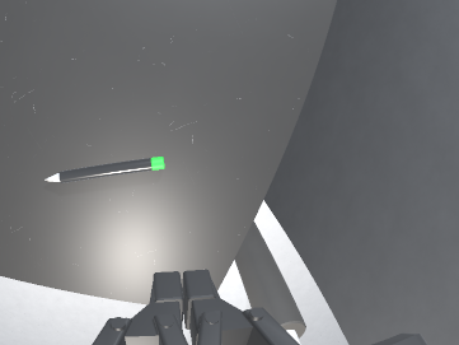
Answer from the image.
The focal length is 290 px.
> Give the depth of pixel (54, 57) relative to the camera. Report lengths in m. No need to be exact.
0.23 meters.
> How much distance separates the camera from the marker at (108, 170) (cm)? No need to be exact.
27 centimeters.
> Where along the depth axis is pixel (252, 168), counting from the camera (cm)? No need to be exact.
33 centimeters.
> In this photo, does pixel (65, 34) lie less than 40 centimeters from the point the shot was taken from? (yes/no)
Yes.
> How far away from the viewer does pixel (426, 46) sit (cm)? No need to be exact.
47 centimeters.
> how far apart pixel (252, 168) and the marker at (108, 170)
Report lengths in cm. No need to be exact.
16 centimeters.
